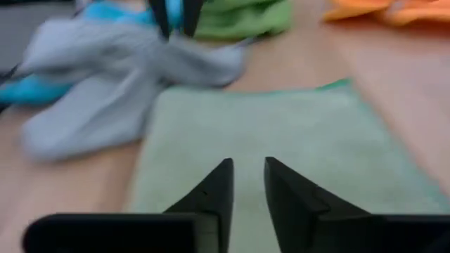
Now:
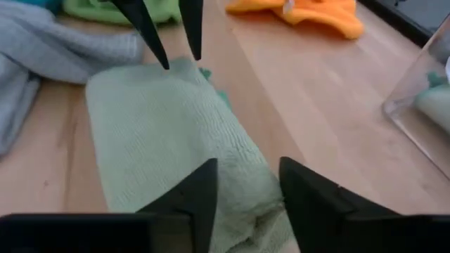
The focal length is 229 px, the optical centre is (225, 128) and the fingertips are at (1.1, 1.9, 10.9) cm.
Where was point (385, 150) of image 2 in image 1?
out of view
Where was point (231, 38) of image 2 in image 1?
[330, 46]
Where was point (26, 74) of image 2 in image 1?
[153, 81]
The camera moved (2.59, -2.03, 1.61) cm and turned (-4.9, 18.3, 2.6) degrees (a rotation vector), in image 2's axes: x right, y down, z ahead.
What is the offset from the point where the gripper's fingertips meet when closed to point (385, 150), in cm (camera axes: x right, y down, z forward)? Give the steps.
In image 1: out of view, so can't triangulate
Estimated depth ≈ 22.2 cm
Right of the camera ≈ 15.7 cm
Down from the camera ≈ 2.2 cm
From the fingertips = (right, down, depth) − fingertips = (15.7, 2.2, 22.2) − (1.1, 1.9, 10.9) = (14.6, 0.3, 11.3) cm
Between the fingers? no
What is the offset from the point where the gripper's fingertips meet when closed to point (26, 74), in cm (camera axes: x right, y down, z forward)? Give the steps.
In image 1: (153, 81)
Lens distortion: small, but there's too little parallax to triangulate reliably
Estimated depth ≈ 19.6 cm
Right of the camera ≈ -17.4 cm
Down from the camera ≈ -4.6 cm
From the fingertips = (right, down, depth) − fingertips = (-17.4, -4.6, 19.6) − (1.1, 1.9, 10.9) = (-18.5, -6.5, 8.7) cm
Between the fingers? no
